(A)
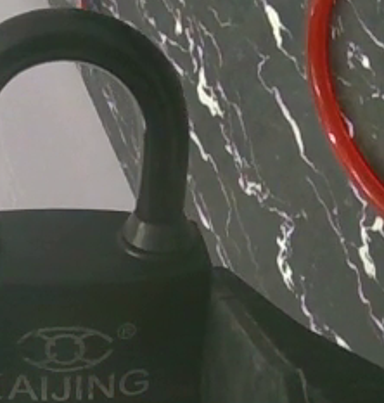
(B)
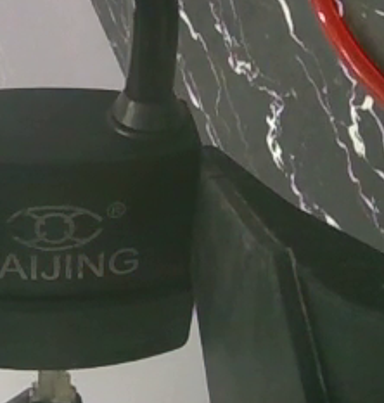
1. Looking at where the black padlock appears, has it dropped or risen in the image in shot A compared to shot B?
Dropped
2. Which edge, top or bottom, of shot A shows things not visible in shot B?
Top
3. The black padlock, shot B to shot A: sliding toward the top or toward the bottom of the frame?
Toward the bottom
